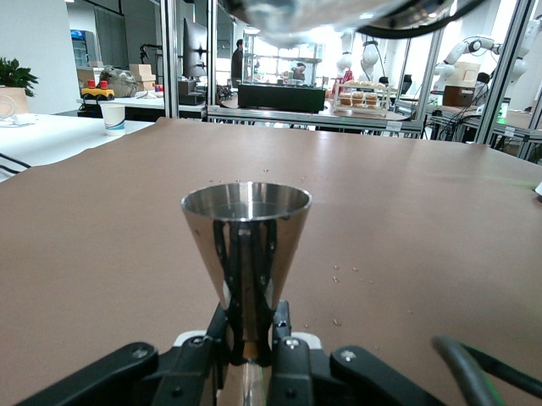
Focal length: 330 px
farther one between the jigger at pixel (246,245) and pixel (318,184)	pixel (318,184)
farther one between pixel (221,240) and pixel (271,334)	pixel (271,334)
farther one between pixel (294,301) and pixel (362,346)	pixel (294,301)
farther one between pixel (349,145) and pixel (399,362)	pixel (349,145)
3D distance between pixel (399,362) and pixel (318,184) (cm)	41.7
